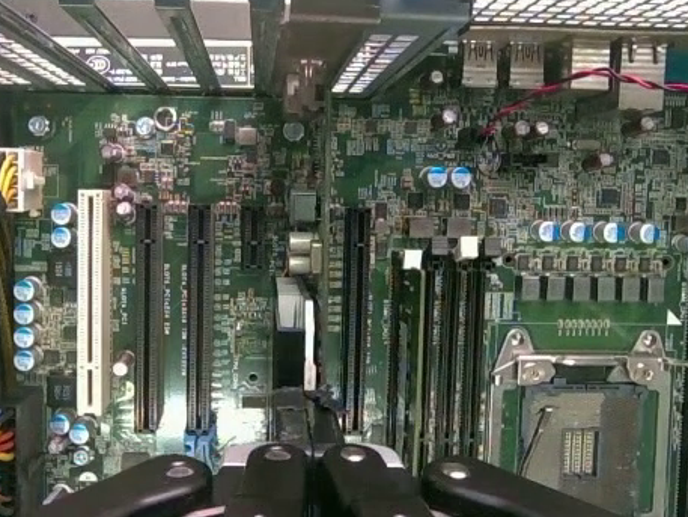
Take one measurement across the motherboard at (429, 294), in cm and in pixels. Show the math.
True size: about 27.4 cm
Edge pixels: (15, 267), (687, 312)
Apparent size = sqrt((687 - 15)^2 + (312 - 267)^2) = 674 px
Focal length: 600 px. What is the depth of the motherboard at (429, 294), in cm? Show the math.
Depth = focal length * true size / apparent size = 600 * 27.4 / 674 = 24.4 cm
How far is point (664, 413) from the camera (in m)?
0.24
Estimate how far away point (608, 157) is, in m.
0.23
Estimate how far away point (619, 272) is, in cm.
24.0
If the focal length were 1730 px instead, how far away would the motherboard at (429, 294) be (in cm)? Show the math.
Depth = focal length * true size / apparent size = 1730 * 27.4 / 674 = 70.3 cm
